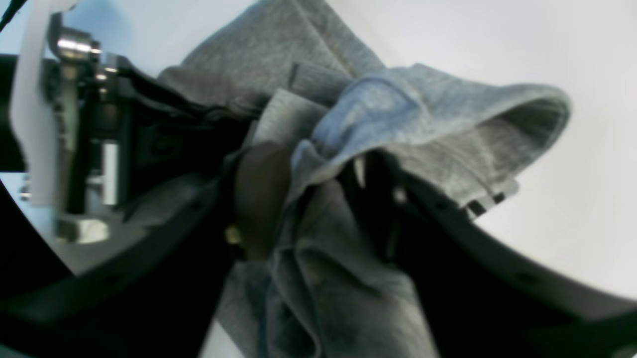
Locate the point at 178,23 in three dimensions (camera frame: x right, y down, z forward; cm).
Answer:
(-11.0, -12.1, 21.0)

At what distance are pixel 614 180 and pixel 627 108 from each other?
5.5cm

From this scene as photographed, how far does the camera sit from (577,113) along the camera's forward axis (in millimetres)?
205

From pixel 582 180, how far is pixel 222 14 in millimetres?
304

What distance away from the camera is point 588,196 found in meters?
0.206

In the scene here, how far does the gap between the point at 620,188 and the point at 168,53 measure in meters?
0.362

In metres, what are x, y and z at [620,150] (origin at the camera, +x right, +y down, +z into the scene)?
(0.229, -0.022, 0.203)

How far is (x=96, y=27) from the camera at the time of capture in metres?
0.211

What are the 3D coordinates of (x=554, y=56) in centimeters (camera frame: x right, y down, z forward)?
(17.8, -9.4, 20.5)

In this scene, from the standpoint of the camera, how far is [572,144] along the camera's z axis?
0.675 feet

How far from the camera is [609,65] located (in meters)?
0.202

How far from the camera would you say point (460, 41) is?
0.679ft

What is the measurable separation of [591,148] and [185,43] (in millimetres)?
321

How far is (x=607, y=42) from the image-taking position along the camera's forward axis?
0.661 feet

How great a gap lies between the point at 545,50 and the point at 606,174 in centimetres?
10.5

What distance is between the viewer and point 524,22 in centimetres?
20.5

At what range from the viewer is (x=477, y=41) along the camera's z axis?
0.677 feet

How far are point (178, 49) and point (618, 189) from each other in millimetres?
354
